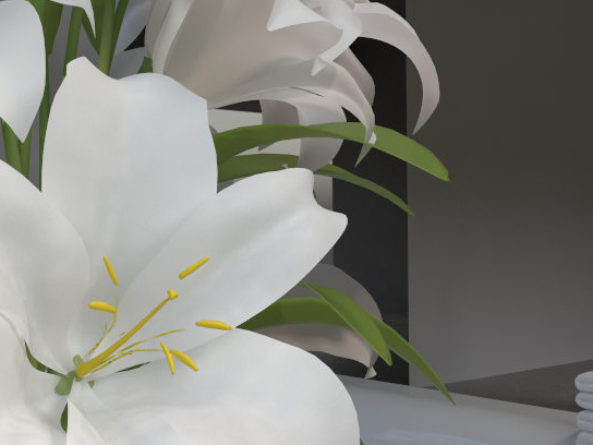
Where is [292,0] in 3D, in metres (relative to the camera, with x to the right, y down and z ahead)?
(0.00, -0.08, 0.37)

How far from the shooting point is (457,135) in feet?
18.2

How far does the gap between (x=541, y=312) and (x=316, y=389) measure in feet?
19.3

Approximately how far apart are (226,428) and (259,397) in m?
0.02

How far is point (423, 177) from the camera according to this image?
5382 millimetres

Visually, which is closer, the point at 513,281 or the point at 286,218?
the point at 286,218

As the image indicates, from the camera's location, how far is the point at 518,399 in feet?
16.1

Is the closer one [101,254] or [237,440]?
[237,440]

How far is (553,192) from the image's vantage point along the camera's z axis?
612 cm

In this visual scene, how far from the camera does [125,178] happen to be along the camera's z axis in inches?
15.2

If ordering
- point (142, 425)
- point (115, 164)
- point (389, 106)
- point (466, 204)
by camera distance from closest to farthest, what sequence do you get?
point (142, 425)
point (115, 164)
point (389, 106)
point (466, 204)

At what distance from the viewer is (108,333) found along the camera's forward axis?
397 millimetres

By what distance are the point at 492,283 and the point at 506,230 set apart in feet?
1.12

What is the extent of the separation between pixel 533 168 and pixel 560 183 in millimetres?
296

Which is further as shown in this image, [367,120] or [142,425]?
[367,120]

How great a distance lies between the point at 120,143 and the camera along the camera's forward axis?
38 cm

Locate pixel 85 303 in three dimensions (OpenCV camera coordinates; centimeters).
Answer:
(-9, 3, 40)

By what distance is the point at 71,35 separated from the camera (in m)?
0.52

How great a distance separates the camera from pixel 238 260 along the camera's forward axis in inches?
15.0

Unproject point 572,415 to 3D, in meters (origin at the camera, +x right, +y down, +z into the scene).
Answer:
(0.56, 0.39, 1.92)

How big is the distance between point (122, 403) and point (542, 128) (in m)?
5.93

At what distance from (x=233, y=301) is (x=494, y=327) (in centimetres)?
554

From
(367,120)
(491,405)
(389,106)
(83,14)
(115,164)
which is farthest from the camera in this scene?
(389,106)
